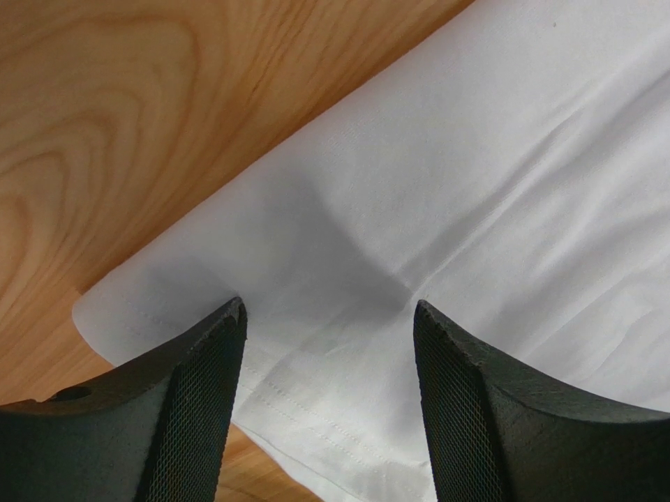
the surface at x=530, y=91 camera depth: 0.13 m
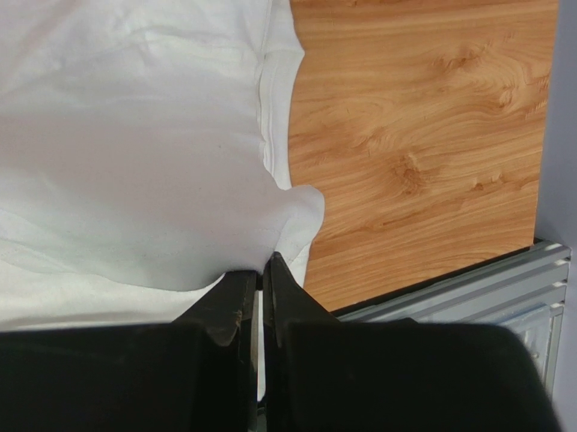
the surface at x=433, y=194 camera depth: 0.37 m
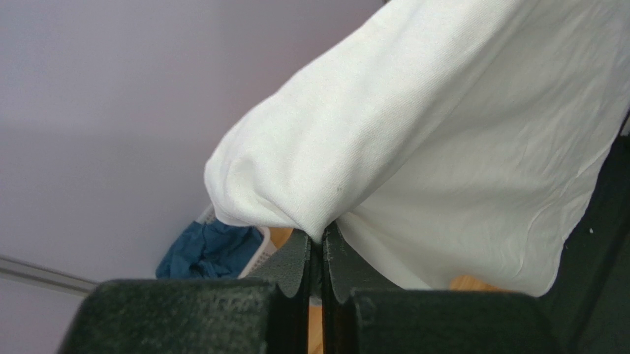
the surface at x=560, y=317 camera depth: 0.47 m
